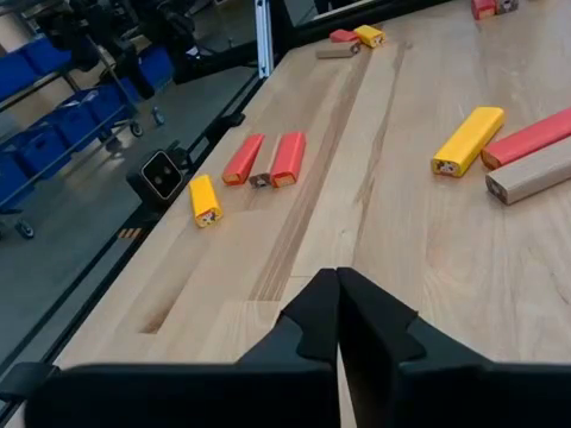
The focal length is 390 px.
distance from camera to the spot at [497, 282] (inches): 8.0
the spot at [451, 73] depth from viewpoint (inches): 15.9
the spot at [334, 42] camera range (inches): 24.4
measured depth of the spot at [151, 302] (inches): 12.3
the spot at [12, 290] depth estimate (inches): 88.4
the spot at [14, 69] distance from viewpoint (inches): 110.3
